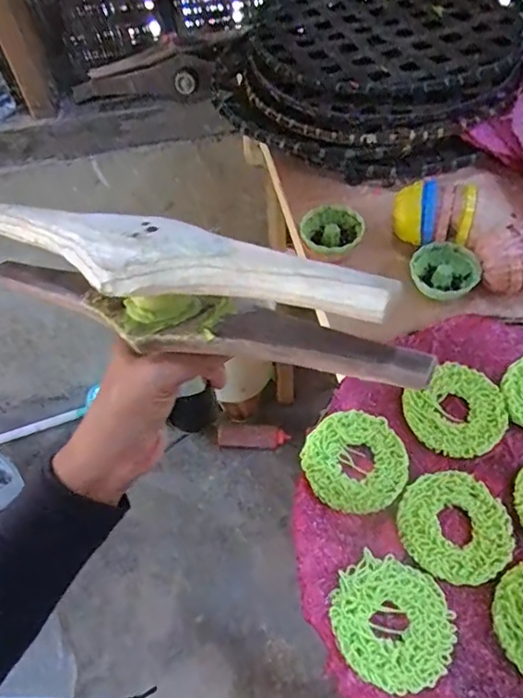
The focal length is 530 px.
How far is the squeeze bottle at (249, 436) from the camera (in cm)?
143.5
